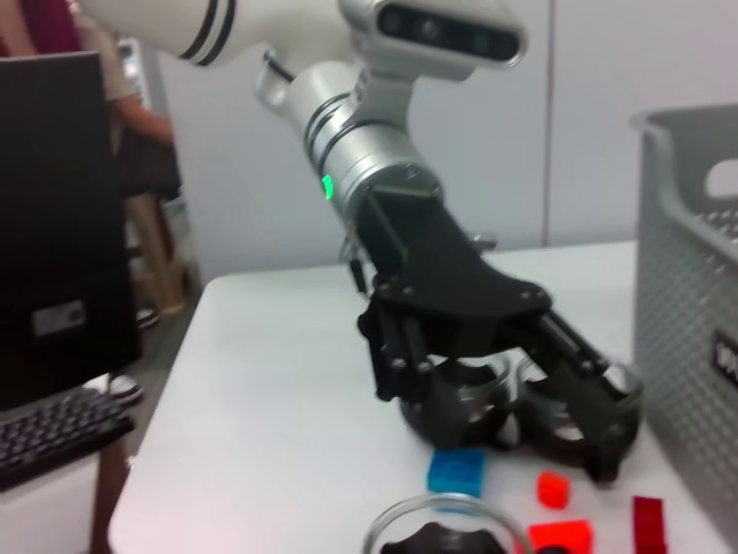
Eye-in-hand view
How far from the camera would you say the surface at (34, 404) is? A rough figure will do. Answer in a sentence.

The depth is 860 millimetres.

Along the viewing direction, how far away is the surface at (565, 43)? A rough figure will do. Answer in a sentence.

It's about 700 millimetres away.

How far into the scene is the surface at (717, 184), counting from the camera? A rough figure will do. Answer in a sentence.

It's 764 millimetres away.

